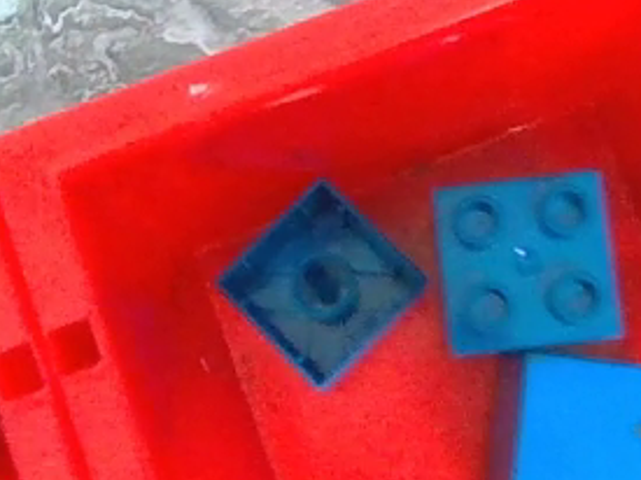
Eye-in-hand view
Question: Along the viewing direction, how far away is pixel (460, 108)?
A) 17 centimeters
B) 11 centimeters
Answer: A)

Question: Which has the larger depth value, the red tray at (173, 115) or pixel (451, 117)?
A) pixel (451, 117)
B) the red tray at (173, 115)
Answer: A)

Question: I want to know how far pixel (245, 154) is from the camera.
A) 2 centimeters
B) 16 centimeters
C) 4 centimeters
D) 8 centimeters
Answer: B)

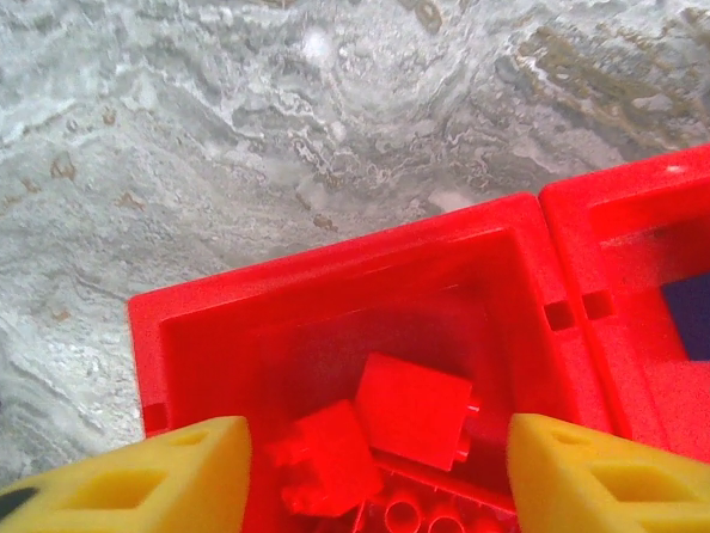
Question: Along the viewing direction, how far away is the tray at (341, 250)?
A) 7 centimeters
B) 13 centimeters
Answer: B)

Question: Which has the larger depth value, pixel (482, 508) or pixel (377, 152)?
A) pixel (482, 508)
B) pixel (377, 152)
Answer: B)

Question: I want to know how far pixel (48, 185) is from the camera.
A) 24 centimeters
B) 14 centimeters
Answer: A)

